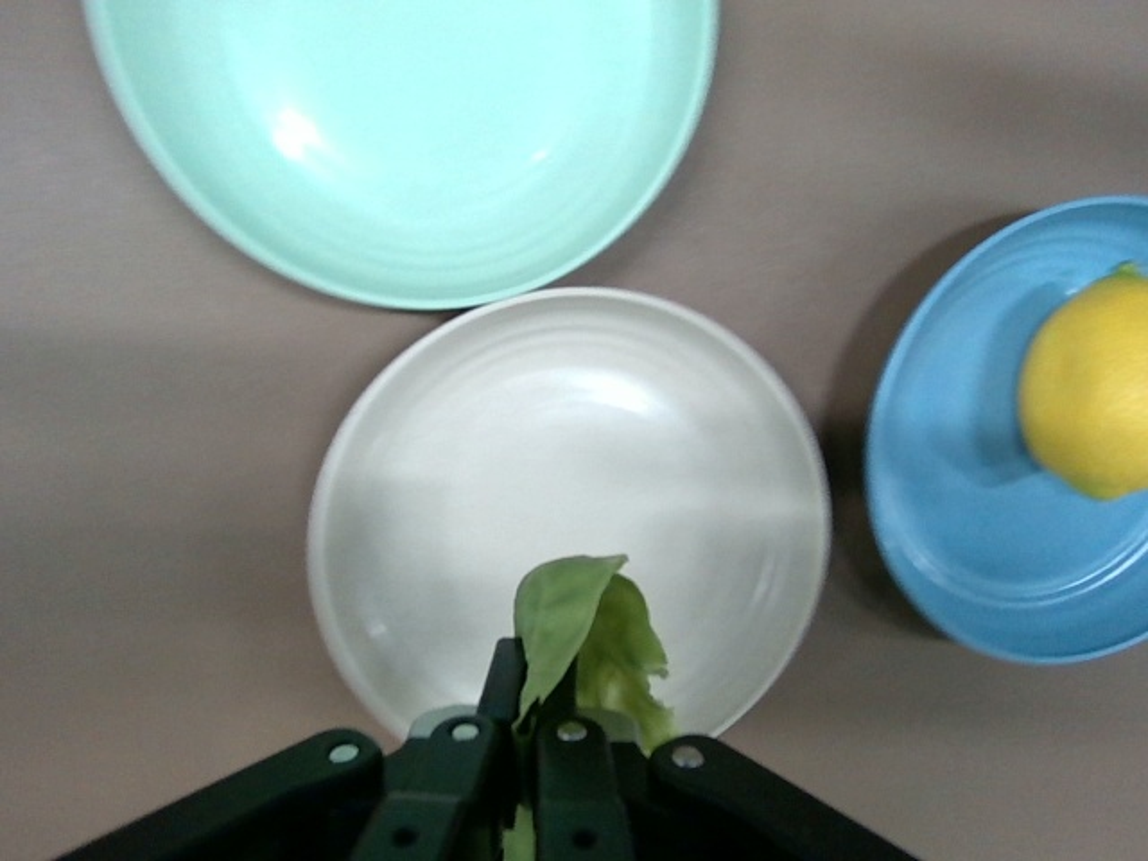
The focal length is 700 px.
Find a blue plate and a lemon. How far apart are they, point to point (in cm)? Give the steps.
Blue plate: pixel (1026, 569), depth ≈ 30.4 cm
Lemon: pixel (1082, 393), depth ≈ 25.1 cm
Offset in the image plane ≈ 7.5 cm
Depth offset = 30.4 - 25.1 = 5.3 cm
Total distance = √(offset in the image plane² + depth offset²) = √(7.5² + 5.3²) = 9.2 cm
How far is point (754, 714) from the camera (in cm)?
31.2
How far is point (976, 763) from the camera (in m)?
0.33
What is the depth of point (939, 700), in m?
0.33
